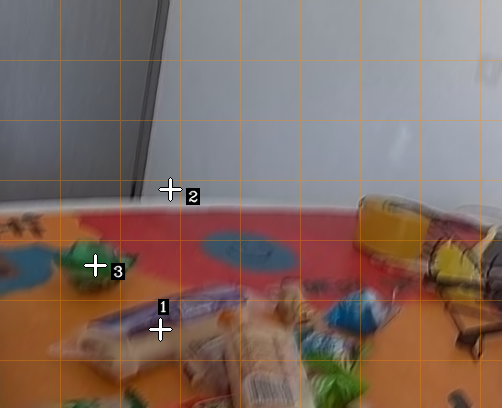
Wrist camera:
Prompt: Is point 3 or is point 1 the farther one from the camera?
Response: point 3

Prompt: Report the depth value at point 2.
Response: 76.8 in

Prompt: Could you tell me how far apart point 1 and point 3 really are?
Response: 3.4 in

